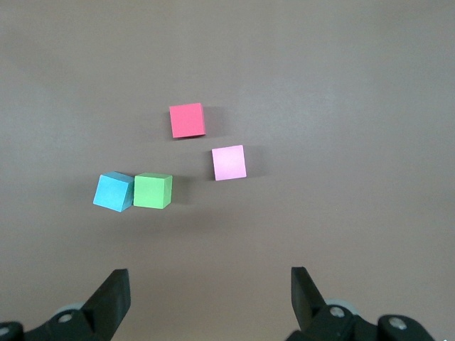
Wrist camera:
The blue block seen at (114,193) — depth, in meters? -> 0.533 m
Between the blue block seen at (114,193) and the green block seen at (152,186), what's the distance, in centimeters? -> 7.6 cm
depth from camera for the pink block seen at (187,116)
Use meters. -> 0.522 m
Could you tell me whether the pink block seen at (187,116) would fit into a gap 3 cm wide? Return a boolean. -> False
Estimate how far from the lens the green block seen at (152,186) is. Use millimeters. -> 530 mm
